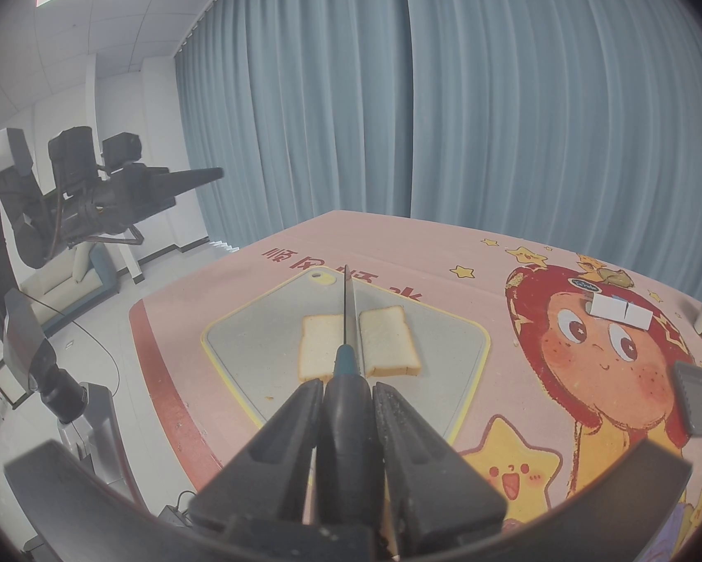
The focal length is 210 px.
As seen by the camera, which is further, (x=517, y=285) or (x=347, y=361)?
(x=517, y=285)

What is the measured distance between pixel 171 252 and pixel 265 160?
2518 mm

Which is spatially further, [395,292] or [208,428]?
[395,292]

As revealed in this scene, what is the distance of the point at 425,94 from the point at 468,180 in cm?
40.6

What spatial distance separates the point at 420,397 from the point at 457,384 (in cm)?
3.3

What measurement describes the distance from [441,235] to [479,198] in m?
0.608

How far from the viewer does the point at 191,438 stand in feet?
0.382

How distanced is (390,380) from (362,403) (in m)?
0.096

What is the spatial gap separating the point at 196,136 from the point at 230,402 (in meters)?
2.989

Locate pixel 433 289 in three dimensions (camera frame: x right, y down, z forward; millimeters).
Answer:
(106, 12, 265)

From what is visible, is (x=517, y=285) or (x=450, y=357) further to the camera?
(x=517, y=285)

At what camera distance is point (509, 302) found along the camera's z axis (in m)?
0.230

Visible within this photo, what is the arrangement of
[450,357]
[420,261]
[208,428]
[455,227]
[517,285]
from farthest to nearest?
[455,227] → [420,261] → [517,285] → [450,357] → [208,428]

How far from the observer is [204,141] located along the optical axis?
70.86 inches

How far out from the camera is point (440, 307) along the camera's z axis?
0.236 meters

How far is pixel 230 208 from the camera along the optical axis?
208.1 cm

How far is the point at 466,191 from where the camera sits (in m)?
0.815

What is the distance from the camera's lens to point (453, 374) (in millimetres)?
159

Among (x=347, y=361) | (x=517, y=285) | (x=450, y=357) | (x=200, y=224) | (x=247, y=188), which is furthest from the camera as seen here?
(x=200, y=224)

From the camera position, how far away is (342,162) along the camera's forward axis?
1110mm

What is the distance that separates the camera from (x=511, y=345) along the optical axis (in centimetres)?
17.6

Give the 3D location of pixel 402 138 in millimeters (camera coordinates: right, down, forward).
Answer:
(233, -645, 842)

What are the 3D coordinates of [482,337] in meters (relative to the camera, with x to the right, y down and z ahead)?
(0.130, 0.056, 0.189)
